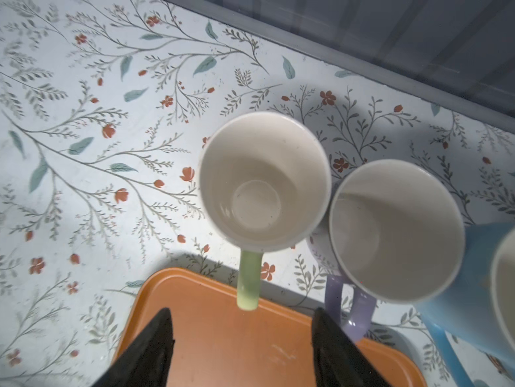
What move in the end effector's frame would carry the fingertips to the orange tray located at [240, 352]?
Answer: left by 1 mm, down by 128 mm and forward by 59 mm
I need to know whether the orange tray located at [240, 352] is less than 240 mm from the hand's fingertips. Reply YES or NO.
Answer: YES
